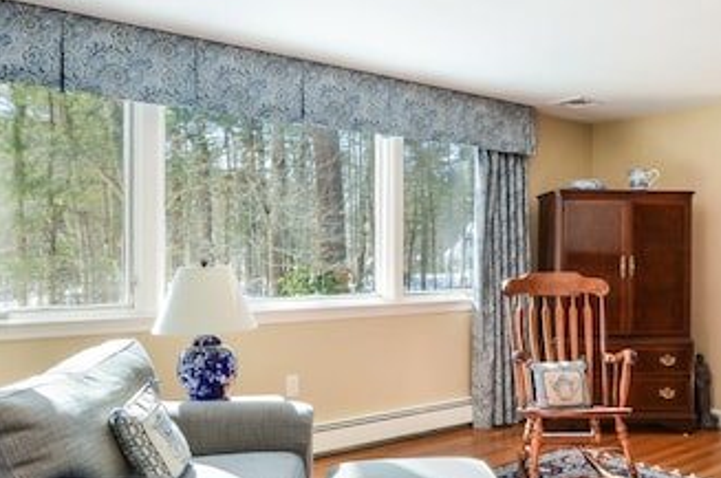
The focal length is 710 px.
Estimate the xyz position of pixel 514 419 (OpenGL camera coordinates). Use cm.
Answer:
(105, -122, -471)

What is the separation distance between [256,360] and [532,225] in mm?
2300

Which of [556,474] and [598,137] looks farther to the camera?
[598,137]

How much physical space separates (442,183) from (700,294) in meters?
1.95

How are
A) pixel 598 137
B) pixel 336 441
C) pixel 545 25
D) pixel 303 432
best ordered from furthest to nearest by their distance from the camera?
1. pixel 598 137
2. pixel 336 441
3. pixel 545 25
4. pixel 303 432

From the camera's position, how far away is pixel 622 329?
15.0 ft

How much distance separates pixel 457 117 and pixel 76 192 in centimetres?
229

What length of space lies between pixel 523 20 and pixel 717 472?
2.52 metres

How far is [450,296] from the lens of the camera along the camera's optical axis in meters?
4.67

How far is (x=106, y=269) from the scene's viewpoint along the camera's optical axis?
341 centimetres

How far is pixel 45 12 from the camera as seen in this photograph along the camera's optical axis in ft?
10.0

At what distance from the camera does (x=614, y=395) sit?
4.33 m

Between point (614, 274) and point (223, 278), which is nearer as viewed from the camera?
point (223, 278)

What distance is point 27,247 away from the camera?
3.21 metres

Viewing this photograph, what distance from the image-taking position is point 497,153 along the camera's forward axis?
15.4 ft

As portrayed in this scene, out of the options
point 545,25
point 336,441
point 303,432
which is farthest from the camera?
point 336,441

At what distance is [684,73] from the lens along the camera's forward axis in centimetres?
396

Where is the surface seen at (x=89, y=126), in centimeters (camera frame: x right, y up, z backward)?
(-126, 52, -336)

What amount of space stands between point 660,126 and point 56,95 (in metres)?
3.95

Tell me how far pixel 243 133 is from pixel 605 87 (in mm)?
2186

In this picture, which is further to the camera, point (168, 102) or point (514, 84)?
point (514, 84)

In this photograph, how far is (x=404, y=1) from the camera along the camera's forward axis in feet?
9.51

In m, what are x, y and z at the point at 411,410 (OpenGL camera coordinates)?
(0.32, -1.08, -4.38)
